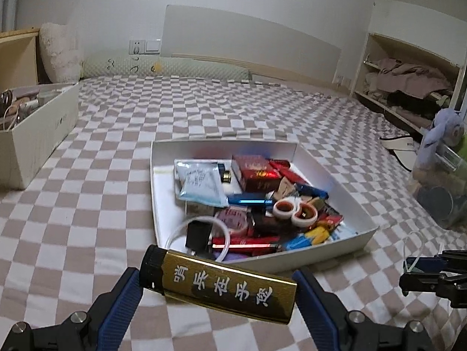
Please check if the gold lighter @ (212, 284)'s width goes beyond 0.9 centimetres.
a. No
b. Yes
b

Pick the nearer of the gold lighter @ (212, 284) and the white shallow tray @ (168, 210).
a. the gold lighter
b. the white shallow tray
a

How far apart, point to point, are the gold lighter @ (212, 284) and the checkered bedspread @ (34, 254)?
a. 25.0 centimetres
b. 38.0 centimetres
a

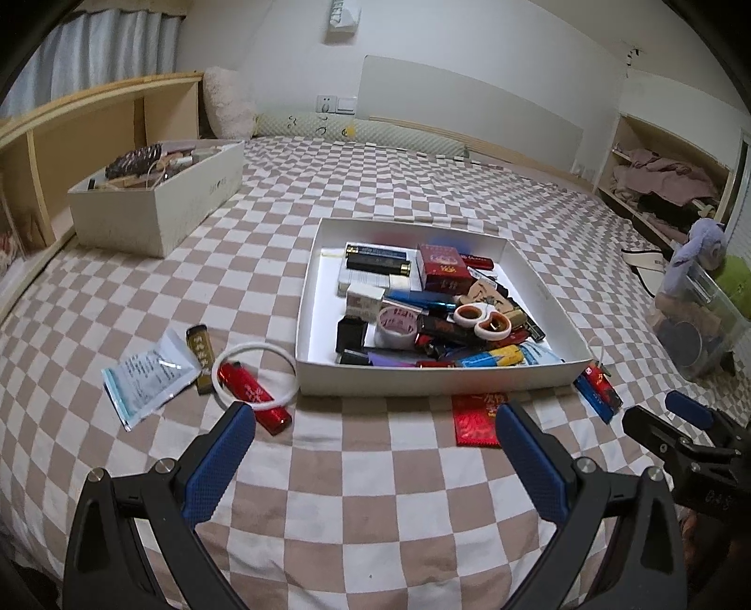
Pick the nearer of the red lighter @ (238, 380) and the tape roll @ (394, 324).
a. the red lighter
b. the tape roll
a

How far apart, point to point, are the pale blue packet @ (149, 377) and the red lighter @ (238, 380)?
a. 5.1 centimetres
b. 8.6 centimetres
b

